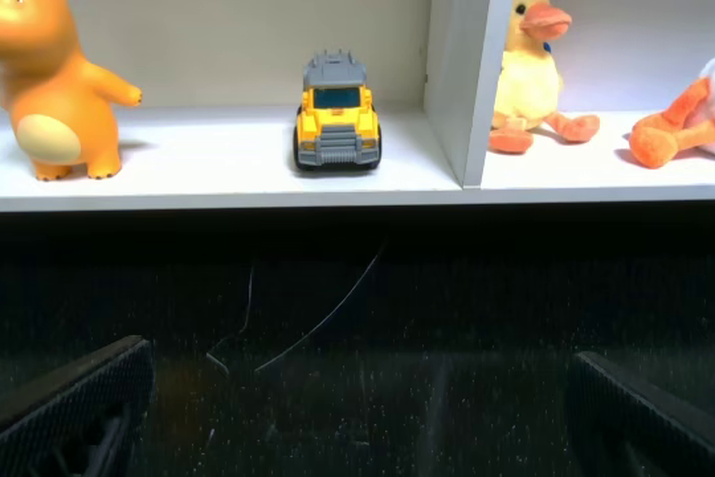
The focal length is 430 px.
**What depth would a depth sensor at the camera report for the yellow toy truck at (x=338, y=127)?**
28.6 centimetres.

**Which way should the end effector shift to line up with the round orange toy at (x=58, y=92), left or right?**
Left.

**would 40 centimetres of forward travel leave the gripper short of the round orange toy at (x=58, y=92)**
No.

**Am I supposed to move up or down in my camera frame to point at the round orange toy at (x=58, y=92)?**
Up.

